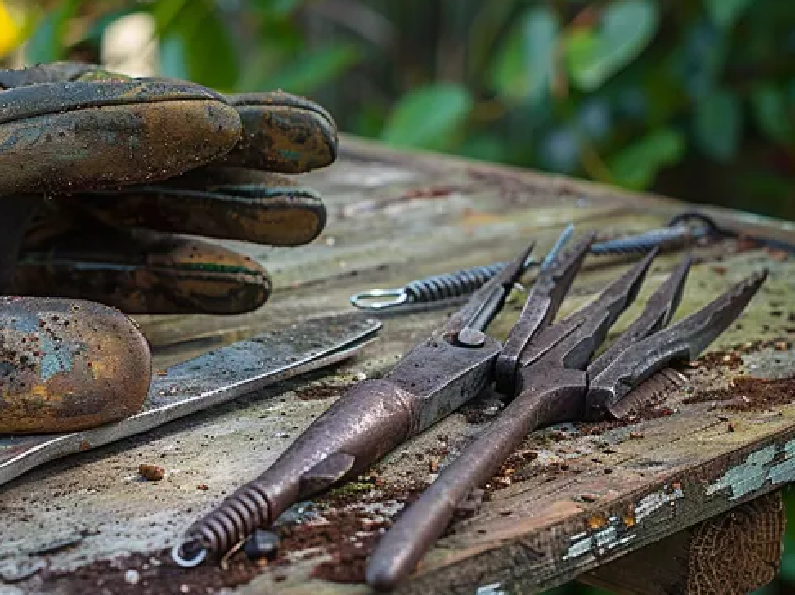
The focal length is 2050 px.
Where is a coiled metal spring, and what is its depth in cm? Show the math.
Position in the image: (481, 275)
Endpoints: (354, 304), (714, 223)
Size in pixels = √((714 − 354)² + (304 − 223)²) = 369 px
Actual size ≈ 12.9 cm
Distance from the camera = focal length × actual size / size in pixels = 2050 × 12.9 / 369 = 71.7 cm
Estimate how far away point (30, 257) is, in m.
0.677
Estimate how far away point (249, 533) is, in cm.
51.5
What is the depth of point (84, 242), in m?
0.681
